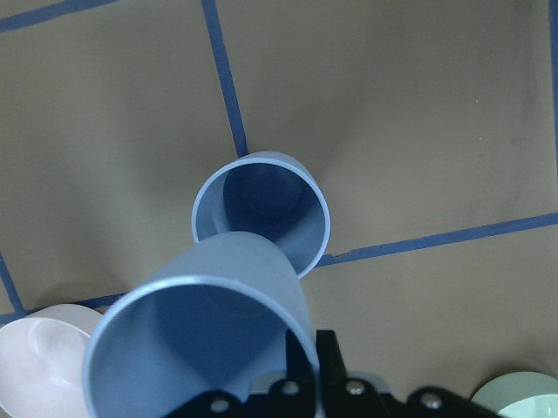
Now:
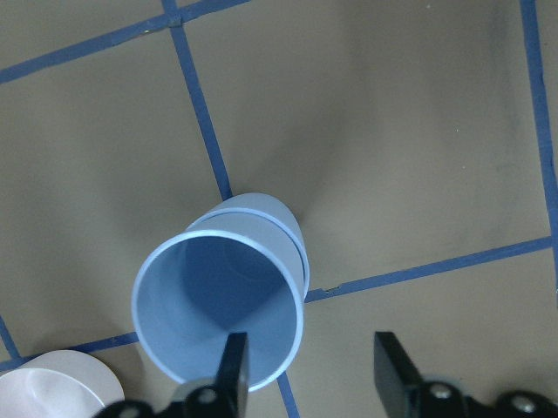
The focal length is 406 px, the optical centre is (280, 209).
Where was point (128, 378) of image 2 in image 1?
hidden
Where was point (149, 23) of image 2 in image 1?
out of view
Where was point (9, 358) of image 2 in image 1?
[12, 311]
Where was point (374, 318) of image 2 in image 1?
[381, 285]
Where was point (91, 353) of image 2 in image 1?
[97, 308]
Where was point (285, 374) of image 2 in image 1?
hidden
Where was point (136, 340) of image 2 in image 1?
hidden
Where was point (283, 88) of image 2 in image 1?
[307, 48]
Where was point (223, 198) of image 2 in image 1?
[239, 155]
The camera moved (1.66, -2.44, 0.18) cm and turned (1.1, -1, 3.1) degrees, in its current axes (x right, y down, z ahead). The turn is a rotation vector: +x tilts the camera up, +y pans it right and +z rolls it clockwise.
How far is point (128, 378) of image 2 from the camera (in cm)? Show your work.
Match in image 1: hidden, so can't triangulate
Estimated depth ≈ 36.8 cm
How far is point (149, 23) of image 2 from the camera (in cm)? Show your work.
Match in image 1: out of view, so can't triangulate
Estimated depth ≈ 29.3 cm
